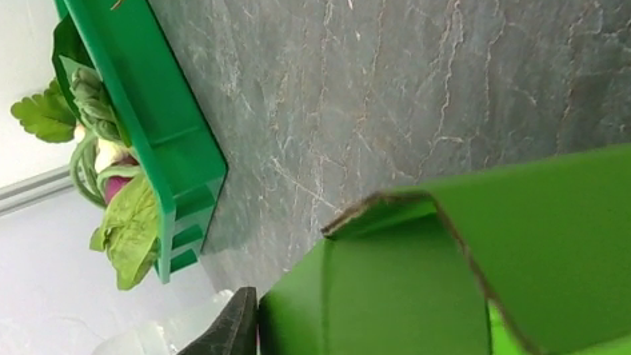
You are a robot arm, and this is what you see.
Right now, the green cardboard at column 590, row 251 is 9.7 cm from the gripper tips.
